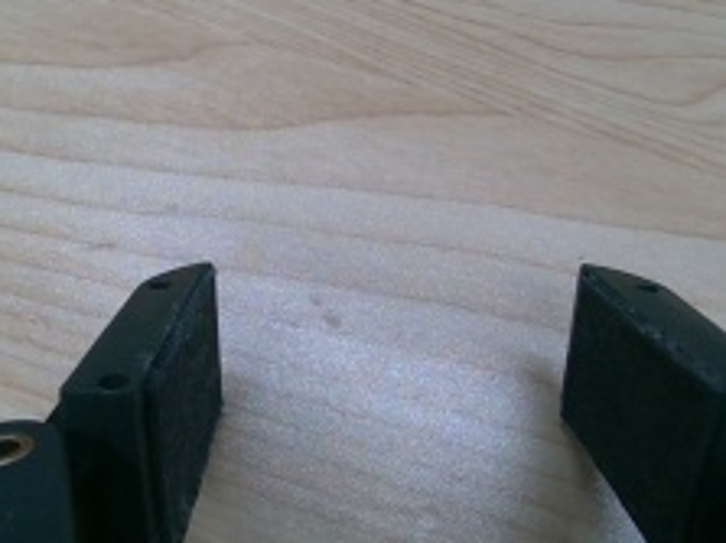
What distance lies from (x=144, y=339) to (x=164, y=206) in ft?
0.19

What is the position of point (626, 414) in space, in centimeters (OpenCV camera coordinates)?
(3.0, 1.6, 8.0)

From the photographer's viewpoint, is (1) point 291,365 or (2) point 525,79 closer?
(1) point 291,365

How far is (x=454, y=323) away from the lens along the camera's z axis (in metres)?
0.11

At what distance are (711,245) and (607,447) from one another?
57mm

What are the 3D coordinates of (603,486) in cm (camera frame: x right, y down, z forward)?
(3.5, 3.1, 10.2)

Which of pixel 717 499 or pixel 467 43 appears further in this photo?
pixel 467 43

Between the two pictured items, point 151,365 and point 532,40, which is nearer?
point 151,365

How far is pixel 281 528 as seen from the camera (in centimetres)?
9.7

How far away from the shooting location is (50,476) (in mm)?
56

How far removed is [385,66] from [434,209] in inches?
1.41

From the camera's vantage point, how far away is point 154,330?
0.238 feet

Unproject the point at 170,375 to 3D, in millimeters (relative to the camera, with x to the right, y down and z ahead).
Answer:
(-19, 10, 69)

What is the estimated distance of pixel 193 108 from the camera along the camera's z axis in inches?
5.34

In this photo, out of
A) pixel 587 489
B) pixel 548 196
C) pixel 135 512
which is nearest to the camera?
pixel 135 512

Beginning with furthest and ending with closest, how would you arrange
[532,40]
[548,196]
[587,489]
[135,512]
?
[532,40] > [548,196] > [587,489] > [135,512]

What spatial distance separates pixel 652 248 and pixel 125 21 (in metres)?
0.11

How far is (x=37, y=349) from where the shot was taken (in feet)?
0.36

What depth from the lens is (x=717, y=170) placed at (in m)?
0.13

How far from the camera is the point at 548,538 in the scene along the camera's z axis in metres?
0.10

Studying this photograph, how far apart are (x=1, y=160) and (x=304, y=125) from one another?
5.7 centimetres

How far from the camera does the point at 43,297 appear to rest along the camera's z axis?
0.11 meters
